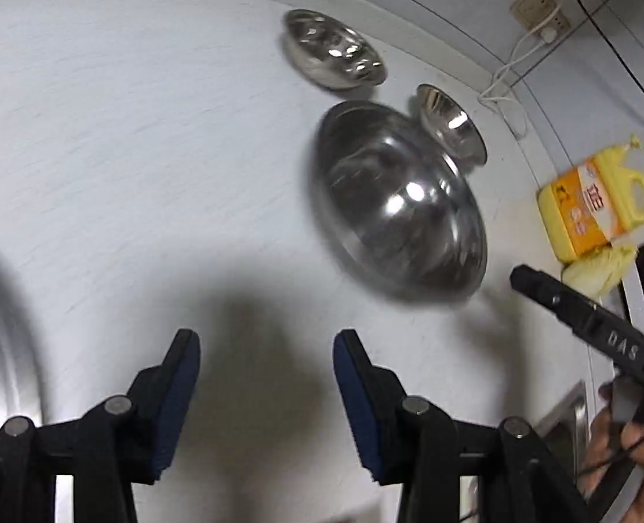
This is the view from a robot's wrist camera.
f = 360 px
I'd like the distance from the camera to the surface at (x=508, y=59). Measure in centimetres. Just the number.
56.9
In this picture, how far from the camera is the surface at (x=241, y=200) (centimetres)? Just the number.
20.5
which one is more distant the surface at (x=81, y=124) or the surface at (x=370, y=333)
surface at (x=370, y=333)
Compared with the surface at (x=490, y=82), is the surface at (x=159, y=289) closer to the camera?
yes
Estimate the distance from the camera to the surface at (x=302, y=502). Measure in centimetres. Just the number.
15.9
